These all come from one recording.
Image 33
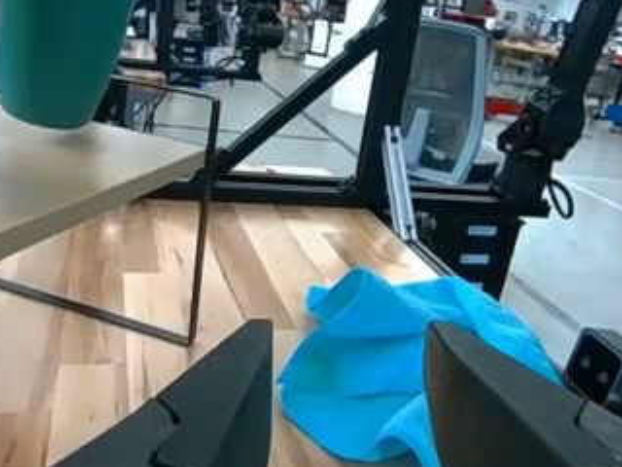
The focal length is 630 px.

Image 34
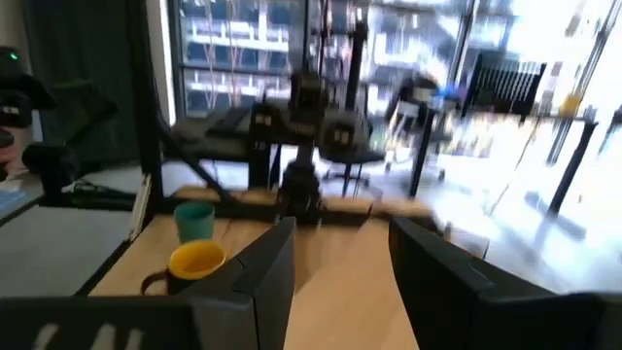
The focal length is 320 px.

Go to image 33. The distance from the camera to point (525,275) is 286cm.
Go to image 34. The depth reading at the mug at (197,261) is 53cm.
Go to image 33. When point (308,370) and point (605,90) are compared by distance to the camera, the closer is point (308,370).
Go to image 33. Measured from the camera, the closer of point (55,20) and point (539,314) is point (55,20).
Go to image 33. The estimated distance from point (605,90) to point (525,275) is 329cm.
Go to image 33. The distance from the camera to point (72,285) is 50cm.
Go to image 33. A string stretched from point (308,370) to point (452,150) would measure 228cm.
